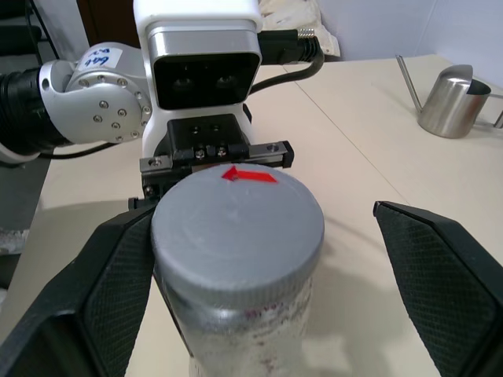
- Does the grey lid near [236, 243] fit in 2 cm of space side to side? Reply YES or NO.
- NO
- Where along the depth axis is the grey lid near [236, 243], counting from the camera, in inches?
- 3.1 in
